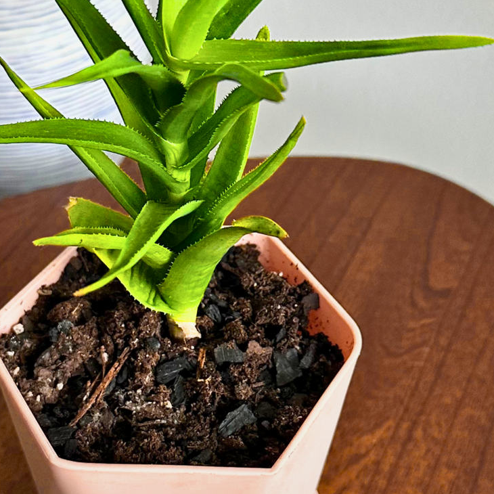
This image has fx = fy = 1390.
Relative to the camera, the aloe vera plant at (175, 82) sits at a depth of 0.425 m.
Point (19, 12) sits 0.675 m from the camera.
The picture puts the pot rim at (174, 467) at a depth of 0.440 m.
Of the two, the potted aloe plant at (175, 275) and point (455, 344), the farther is point (455, 344).
The camera sees point (462, 455) at a depth of 0.569 m.
